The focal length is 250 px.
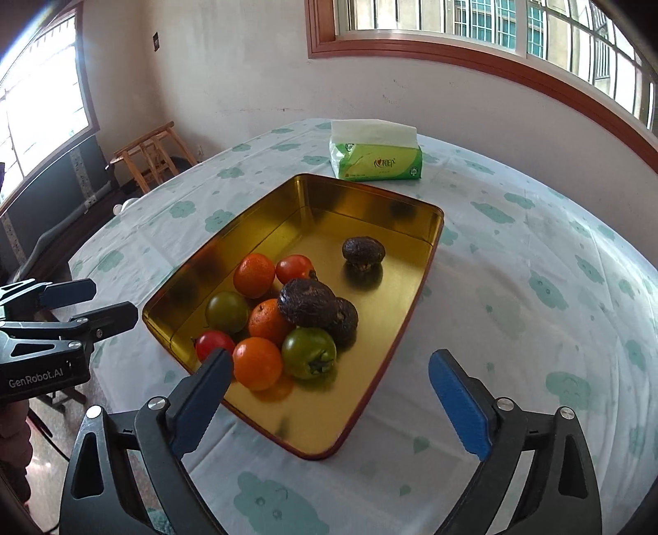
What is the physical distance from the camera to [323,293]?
17.1 cm

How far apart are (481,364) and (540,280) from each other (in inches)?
5.79

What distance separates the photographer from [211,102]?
124.7cm

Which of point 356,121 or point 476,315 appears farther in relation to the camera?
point 356,121

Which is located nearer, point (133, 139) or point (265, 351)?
point (265, 351)

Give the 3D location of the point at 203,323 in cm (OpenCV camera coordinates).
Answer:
(-11.4, 4.1, 20.7)

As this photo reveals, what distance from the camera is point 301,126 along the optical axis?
598mm

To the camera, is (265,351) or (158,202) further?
(158,202)

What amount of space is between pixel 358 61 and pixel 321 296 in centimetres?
91.4

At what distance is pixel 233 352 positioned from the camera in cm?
15.7

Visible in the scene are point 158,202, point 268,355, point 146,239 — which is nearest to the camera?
point 268,355

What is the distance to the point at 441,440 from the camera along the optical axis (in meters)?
0.135

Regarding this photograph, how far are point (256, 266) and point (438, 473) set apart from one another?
0.210m

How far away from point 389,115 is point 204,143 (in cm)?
155.4

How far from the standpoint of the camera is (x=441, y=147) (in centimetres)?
47.1

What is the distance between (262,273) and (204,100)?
1.812 m

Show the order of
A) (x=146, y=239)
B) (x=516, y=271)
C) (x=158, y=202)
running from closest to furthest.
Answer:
(x=516, y=271)
(x=146, y=239)
(x=158, y=202)

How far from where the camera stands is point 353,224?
0.286 m

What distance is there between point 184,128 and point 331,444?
2.450 metres

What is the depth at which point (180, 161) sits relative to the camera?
1.816 meters

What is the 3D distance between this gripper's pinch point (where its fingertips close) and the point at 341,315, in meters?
0.055

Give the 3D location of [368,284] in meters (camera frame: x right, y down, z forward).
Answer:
(0.035, 0.005, 0.229)

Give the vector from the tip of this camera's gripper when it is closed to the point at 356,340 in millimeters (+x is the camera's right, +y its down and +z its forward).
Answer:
(20, 12, 64)

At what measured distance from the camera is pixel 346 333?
0.594ft

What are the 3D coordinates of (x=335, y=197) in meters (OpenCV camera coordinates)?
(0.007, -0.094, 0.283)

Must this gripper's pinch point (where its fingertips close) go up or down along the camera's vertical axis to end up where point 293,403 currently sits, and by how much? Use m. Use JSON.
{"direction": "down", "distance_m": 0.051}

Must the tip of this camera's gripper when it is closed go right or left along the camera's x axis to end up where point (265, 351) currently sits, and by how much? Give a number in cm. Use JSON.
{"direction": "left", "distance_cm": 4.2}
